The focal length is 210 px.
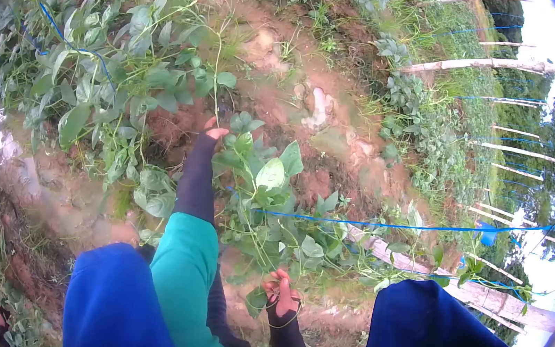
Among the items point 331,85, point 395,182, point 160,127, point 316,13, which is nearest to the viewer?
point 160,127

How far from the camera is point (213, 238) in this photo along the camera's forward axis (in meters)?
0.342

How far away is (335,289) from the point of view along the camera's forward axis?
4.439 ft

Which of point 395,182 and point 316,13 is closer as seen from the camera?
point 316,13

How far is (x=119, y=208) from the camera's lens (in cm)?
71.3

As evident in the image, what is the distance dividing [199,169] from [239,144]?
16.5 cm

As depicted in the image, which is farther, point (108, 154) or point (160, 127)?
point (160, 127)

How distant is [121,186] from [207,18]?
0.764 metres

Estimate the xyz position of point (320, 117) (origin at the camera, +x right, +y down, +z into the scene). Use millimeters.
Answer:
(229, -301, 1102)

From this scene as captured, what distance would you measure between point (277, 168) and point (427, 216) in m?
2.458

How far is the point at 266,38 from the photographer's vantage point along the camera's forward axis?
887 mm

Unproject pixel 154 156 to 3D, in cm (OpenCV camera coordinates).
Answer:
(-43.9, -6.2, 67.1)

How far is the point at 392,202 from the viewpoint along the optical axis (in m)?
1.531

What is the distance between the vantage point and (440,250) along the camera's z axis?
1.141ft

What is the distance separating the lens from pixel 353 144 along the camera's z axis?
50.30 inches

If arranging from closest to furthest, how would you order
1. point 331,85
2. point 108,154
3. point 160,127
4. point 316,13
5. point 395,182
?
point 108,154
point 160,127
point 316,13
point 331,85
point 395,182

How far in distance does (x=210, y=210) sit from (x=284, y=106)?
28.83 inches

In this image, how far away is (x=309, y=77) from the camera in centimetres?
102.5

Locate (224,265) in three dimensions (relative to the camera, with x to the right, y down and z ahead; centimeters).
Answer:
(-25.5, 44.6, 95.2)

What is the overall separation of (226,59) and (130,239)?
2.985 ft

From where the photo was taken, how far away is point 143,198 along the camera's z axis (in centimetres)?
51.8

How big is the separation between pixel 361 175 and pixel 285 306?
44.92 inches

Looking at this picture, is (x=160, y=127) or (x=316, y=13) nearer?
(x=160, y=127)
